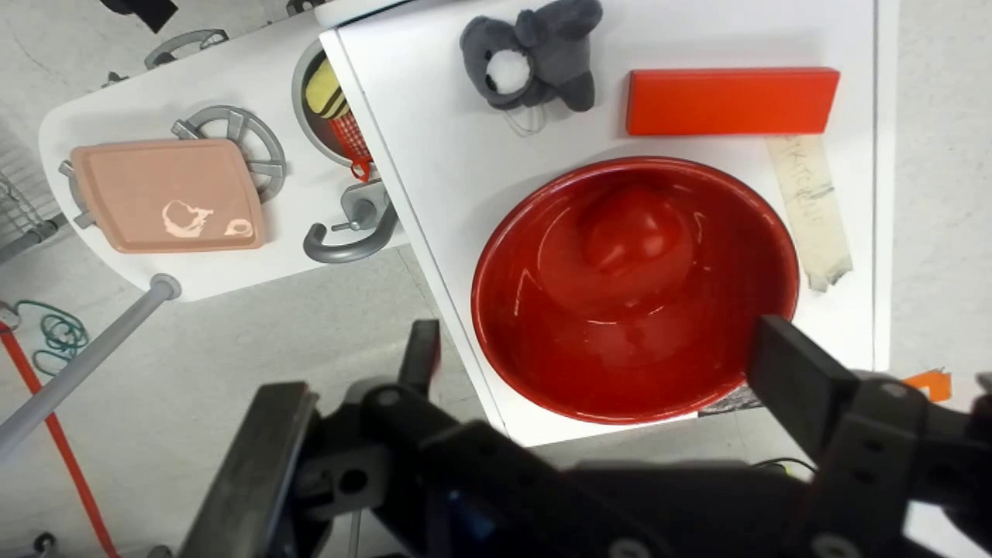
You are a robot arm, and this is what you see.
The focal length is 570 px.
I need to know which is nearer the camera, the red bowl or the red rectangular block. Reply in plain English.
Checking the red bowl against the red rectangular block, the one with less depth is the red rectangular block.

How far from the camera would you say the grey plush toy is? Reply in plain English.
The distance from the camera to the grey plush toy comes out to 244mm.

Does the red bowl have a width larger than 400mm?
No

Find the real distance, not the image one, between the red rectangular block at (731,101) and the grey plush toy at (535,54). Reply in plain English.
The distance from the red rectangular block to the grey plush toy is 97mm.

